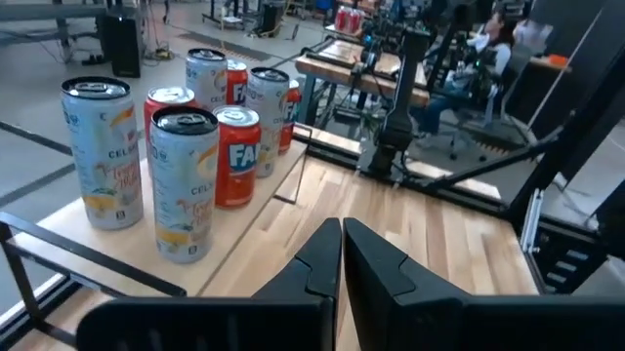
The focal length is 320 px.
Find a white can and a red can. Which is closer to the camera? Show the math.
White can: pixel (96, 98), depth ~ 27.2 cm
Red can: pixel (239, 120), depth ~ 36.9 cm
Depths: 27.2 < 36.9
Closer: white can
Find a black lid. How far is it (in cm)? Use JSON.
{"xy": [181, 120], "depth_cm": 27.1}
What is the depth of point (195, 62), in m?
0.426
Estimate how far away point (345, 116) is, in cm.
292.2
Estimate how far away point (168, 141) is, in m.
0.253
